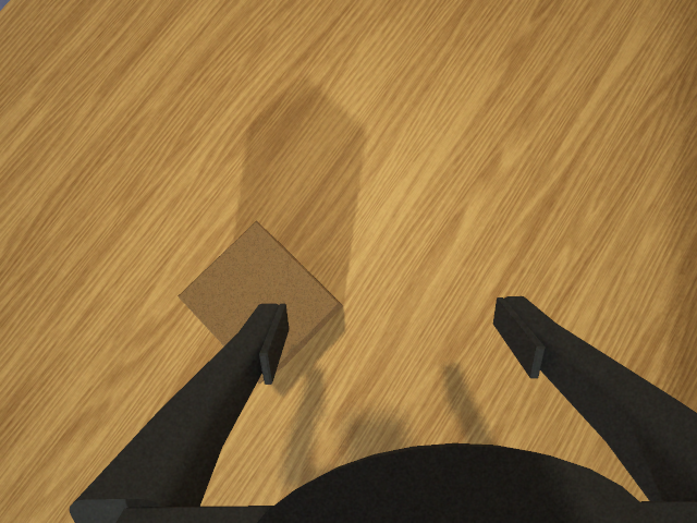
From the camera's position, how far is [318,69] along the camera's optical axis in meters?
0.271

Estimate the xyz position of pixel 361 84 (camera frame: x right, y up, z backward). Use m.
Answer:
(0.010, 0.140, -0.268)

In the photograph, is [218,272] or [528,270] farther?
[528,270]

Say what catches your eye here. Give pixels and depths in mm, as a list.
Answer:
- box [259, 282]: 178 mm

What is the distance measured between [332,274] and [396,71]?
170mm

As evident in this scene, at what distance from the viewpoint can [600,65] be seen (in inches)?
10.48

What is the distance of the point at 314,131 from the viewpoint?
0.861ft

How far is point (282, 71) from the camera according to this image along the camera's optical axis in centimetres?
27.1

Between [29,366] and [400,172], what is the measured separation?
11.83 inches

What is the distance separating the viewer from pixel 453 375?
0.232 metres

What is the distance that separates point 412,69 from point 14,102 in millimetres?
320

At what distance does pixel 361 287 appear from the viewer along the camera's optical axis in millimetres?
243

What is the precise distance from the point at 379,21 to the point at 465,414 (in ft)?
1.012

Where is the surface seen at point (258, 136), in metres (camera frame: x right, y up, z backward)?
(-0.070, 0.097, -0.263)

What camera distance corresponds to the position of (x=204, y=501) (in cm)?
22.3

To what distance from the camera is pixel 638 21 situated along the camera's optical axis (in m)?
0.272

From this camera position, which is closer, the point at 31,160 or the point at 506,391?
the point at 506,391

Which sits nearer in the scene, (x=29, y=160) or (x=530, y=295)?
(x=530, y=295)
